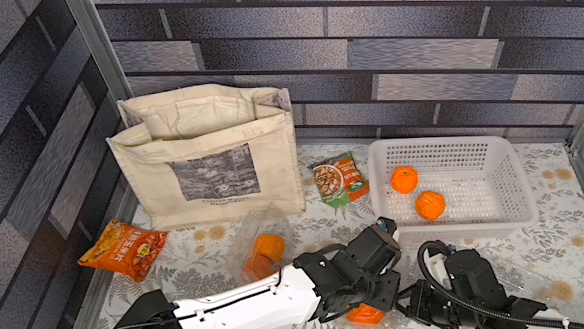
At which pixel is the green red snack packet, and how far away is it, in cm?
(339, 181), 113.6 cm
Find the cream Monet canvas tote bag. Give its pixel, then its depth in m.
(208, 153), 0.884 m
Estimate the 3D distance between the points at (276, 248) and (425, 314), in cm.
34.4
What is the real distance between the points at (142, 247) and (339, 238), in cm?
43.5
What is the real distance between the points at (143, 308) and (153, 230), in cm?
62.8
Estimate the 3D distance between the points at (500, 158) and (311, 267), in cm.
66.7
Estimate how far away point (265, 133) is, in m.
0.891
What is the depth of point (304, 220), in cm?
107.8
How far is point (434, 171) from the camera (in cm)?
113.5
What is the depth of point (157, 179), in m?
0.941
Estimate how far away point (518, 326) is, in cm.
62.2
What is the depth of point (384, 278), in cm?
75.1
